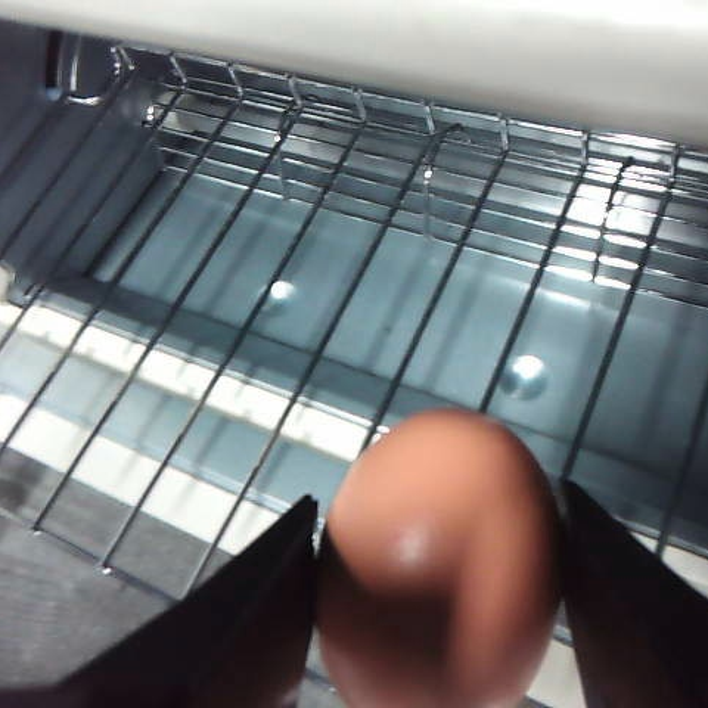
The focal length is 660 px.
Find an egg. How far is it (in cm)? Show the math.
Position in the image: (438, 564)
Endpoints: (320, 559), (555, 559)
Size in the image = 555 − 320 = 235 px
True size ≈ 3.8 cm
Depth = focal length × true size / size in the image = 660 × 3.8 / 235 = 10.7 cm
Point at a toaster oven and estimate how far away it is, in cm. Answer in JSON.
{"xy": [227, 266], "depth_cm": 27.5}
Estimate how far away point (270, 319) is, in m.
0.26
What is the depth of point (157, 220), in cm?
28.0
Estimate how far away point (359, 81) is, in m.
0.10
